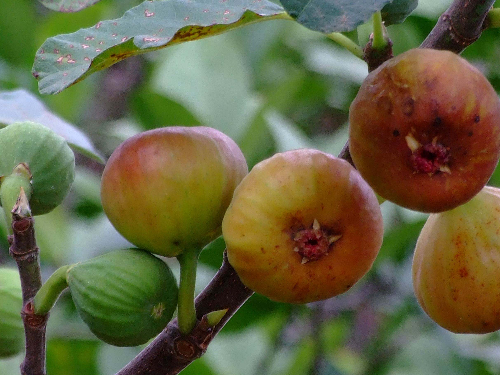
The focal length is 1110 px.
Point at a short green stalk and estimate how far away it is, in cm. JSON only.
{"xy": [187, 290], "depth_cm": 34.0}
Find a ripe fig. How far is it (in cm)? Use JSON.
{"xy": [426, 129], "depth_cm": 31.2}
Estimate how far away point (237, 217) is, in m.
0.327
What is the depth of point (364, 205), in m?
0.333
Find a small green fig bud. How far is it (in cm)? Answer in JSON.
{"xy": [124, 296], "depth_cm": 33.7}
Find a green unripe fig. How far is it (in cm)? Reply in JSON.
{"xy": [172, 188], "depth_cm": 34.0}
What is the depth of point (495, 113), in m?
0.314
